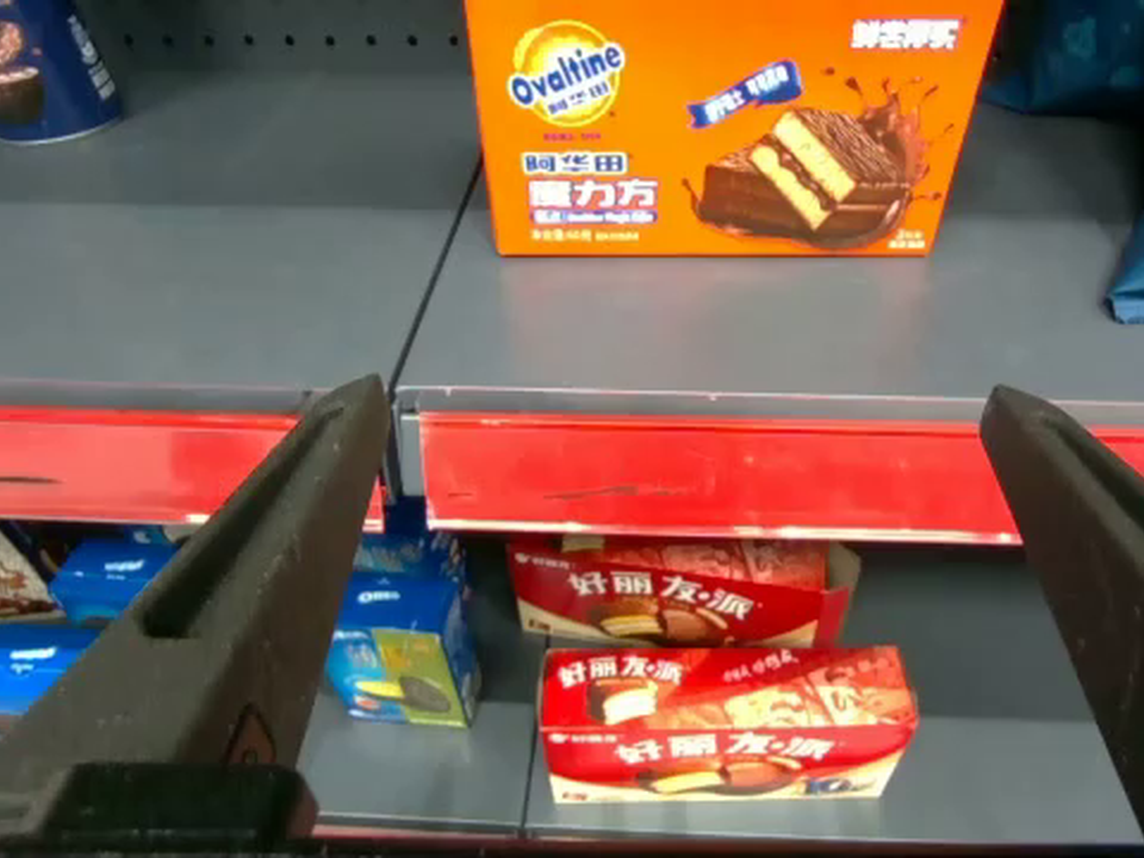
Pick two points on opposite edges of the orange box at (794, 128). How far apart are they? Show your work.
Real size ≈ 18.5 cm
Edge pixels: (480, 128), (966, 128)
Size in the image = 966 − 480 = 486 px
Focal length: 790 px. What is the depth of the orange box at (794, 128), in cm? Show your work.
Depth = focal length × real size / size in the image = 790 × 18.5 / 486 = 30.1 cm
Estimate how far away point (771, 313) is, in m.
0.309
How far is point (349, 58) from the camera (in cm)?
47.3
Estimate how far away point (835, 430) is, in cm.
26.5
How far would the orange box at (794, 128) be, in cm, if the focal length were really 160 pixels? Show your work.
Depth = focal length × real size / size in the image = 160 × 18.5 / 486 = 6.1 cm
